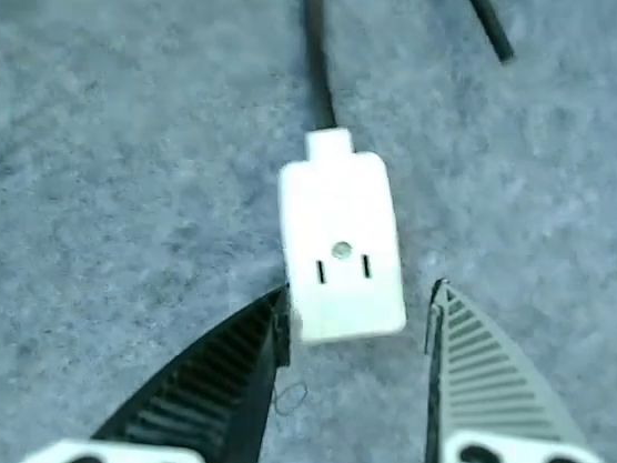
depth of the spot at pixel (418, 320) (inches) ... 6
the spot at pixel (113, 289) distance to camera (inches) ... 6
the spot at pixel (220, 355)/the spot at pixel (337, 356) closer to camera ... spot at pixel (220, 355)
